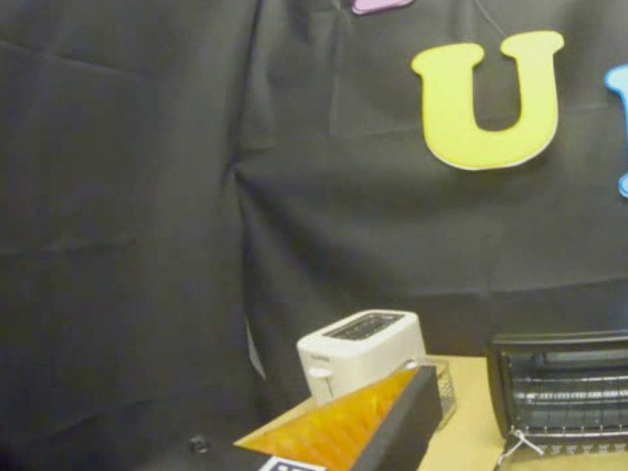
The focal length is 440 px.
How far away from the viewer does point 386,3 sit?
40.30 inches

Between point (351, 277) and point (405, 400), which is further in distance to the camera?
point (351, 277)

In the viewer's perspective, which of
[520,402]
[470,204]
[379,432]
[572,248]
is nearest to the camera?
[379,432]

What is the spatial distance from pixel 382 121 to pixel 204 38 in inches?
24.47

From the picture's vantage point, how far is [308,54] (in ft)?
3.732

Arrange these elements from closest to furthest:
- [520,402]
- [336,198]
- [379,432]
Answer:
[379,432] → [520,402] → [336,198]

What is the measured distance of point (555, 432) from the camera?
0.470 m

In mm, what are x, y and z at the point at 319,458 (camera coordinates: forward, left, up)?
(101, 7, -66)

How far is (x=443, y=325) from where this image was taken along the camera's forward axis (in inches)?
36.35

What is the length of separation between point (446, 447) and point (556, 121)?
74.2cm

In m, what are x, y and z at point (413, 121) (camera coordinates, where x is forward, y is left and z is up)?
(0.938, -0.221, 0.299)

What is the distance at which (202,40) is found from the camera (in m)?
1.113

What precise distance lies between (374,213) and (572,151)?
47.6 cm

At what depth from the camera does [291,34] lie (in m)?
1.187

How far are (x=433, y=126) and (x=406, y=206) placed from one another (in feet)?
0.708

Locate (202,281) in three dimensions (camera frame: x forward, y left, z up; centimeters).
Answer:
(105.4, 28.9, -13.3)

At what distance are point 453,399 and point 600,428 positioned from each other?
0.279m

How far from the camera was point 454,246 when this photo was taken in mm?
890

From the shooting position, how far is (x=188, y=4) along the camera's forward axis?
42.37 inches

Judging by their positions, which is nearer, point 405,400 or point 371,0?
point 405,400

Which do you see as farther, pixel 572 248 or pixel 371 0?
pixel 371 0

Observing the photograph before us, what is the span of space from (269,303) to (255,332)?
0.449ft

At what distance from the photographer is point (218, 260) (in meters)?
1.098
